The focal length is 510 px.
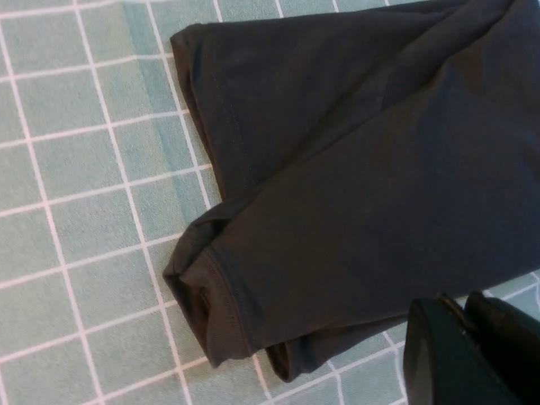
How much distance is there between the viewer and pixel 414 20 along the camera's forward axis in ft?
1.387

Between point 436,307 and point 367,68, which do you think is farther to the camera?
point 367,68

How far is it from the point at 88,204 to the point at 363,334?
7.95 inches

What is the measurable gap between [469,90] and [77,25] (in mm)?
293

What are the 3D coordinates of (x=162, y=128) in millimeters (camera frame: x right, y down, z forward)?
(-75, -52, 357)

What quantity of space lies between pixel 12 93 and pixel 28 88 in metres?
0.010

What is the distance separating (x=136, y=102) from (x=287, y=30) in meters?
0.132

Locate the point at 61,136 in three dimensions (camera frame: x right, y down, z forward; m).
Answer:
(-0.137, -0.043, 0.333)

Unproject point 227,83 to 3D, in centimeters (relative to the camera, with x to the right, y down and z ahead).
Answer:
(-3.1, -8.6, 36.8)

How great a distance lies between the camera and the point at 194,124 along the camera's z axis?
1.198 feet

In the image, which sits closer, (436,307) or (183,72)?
(436,307)

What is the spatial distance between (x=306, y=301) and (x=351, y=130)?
139 mm

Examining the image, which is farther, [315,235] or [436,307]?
[315,235]

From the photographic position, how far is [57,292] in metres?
0.313

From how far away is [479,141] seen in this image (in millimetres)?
385

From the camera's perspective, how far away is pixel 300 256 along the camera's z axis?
31.9 centimetres

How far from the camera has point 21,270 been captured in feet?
1.012

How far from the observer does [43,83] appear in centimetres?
33.6

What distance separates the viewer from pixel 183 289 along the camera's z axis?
12.77 inches

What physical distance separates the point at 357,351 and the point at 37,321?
0.215 m

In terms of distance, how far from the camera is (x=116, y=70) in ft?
1.164
